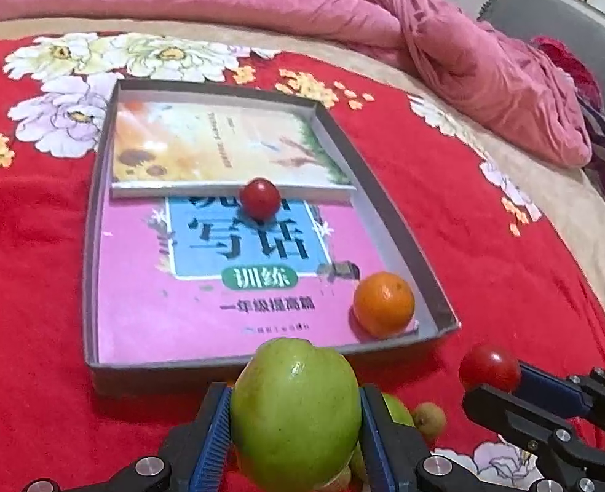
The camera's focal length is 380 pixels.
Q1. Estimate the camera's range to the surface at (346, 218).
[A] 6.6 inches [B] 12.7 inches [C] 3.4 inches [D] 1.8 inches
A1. [B] 12.7 inches

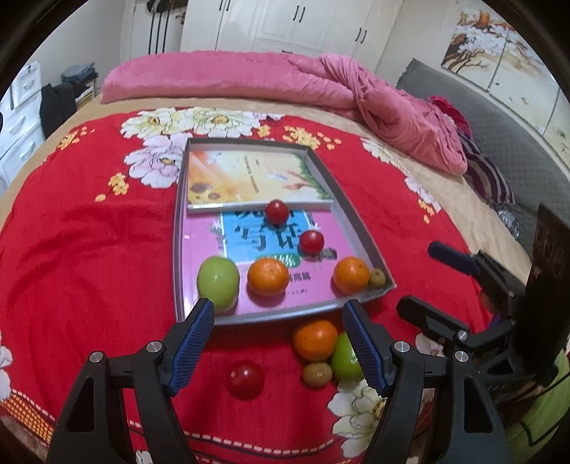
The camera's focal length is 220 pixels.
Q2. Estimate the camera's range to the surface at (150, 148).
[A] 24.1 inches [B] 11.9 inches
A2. [B] 11.9 inches

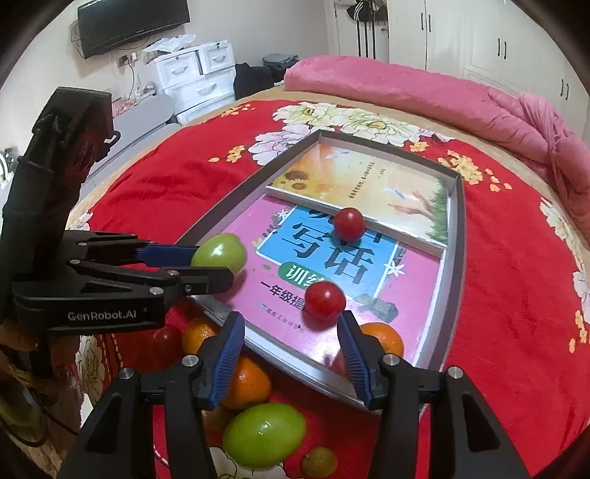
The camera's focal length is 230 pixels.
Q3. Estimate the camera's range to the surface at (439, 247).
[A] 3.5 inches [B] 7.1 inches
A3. [B] 7.1 inches

